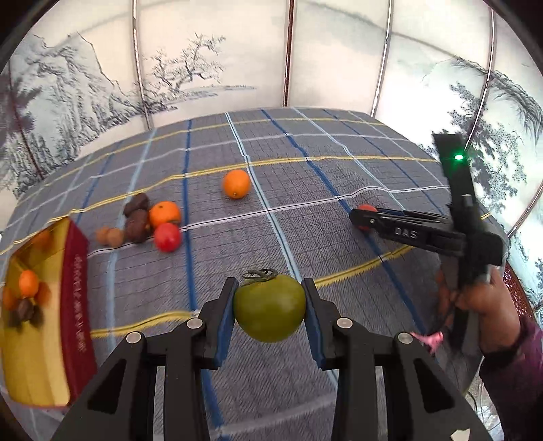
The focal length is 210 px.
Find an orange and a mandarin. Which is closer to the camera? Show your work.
Orange: at (237, 184), depth ≈ 25.3 cm
Mandarin: at (165, 214), depth ≈ 21.8 cm
Comparison: 21.8 < 25.3
Answer: mandarin
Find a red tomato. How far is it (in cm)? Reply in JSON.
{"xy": [167, 237], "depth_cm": 19.9}
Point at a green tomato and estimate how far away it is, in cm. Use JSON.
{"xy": [270, 309], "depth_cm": 9.2}
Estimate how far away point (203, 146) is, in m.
0.37
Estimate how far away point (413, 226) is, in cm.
13.8
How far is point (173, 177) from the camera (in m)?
0.30
